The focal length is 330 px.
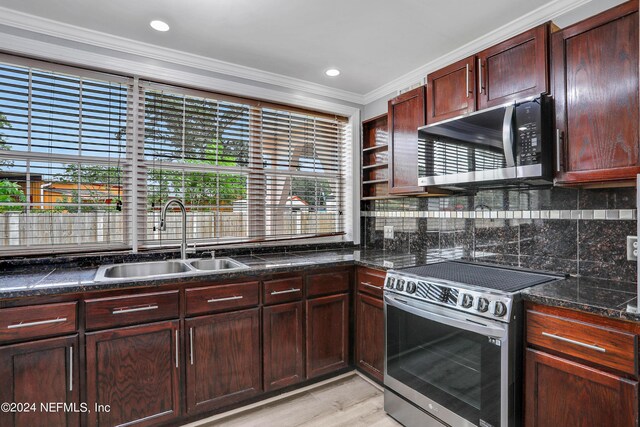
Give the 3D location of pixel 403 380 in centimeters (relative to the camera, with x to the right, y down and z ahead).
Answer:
(51, 102, 202)

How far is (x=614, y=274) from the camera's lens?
173 cm

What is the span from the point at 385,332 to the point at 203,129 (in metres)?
2.08

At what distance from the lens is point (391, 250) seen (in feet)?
10.2

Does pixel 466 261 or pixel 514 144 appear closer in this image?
pixel 514 144

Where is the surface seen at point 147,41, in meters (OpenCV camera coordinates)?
(-1.22, -1.21, 2.34)

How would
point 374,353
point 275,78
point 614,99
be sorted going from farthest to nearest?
point 275,78 > point 374,353 > point 614,99

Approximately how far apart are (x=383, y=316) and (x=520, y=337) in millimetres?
901

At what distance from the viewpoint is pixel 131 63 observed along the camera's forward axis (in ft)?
7.77

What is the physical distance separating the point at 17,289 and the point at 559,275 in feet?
9.20

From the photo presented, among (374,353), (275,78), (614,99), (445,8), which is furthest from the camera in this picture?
(275,78)

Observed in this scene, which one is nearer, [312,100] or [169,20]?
[169,20]

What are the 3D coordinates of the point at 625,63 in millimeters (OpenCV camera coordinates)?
(1371, -673, 1487)

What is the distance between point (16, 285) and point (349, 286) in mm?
1973

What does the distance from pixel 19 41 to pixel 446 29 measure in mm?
2699

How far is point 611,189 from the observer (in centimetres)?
175

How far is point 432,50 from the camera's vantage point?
2.47 metres

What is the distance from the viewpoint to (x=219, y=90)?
2.71 m

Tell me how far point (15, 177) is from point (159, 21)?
1.34 metres

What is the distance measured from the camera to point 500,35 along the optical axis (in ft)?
7.20

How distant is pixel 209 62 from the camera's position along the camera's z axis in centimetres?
262

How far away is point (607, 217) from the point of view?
68.9 inches

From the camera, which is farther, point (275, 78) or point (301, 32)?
point (275, 78)
